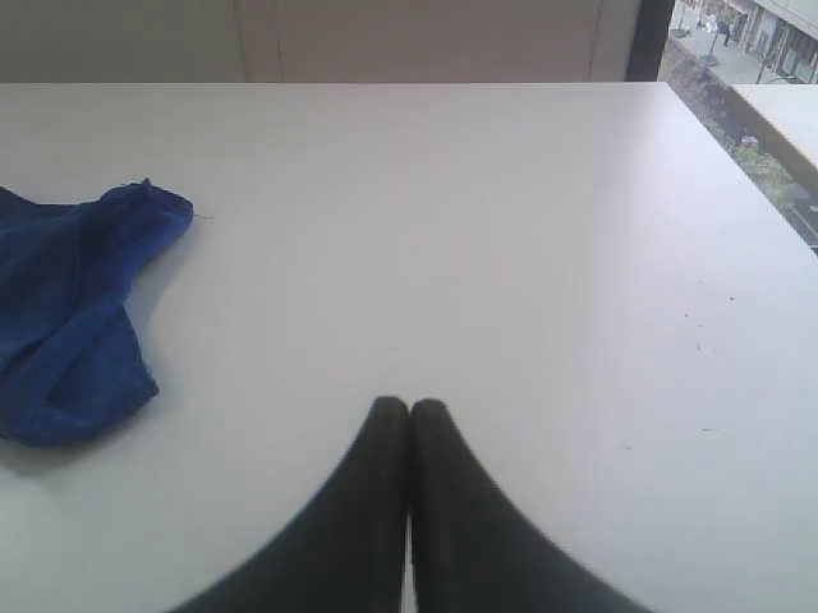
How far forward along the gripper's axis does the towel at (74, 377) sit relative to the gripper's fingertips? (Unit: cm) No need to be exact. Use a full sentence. The approach depth from the fingertips to the towel at (74, 377) is about 19 cm.
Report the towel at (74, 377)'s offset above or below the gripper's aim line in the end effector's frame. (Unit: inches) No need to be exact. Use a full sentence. In the gripper's own frame, the vertical correction needed to align with the towel at (74, 377) is 4 in down.
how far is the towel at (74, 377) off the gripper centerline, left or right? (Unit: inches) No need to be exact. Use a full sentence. The side-to-side move that centers the gripper on the towel at (74, 377) is 7 in left.
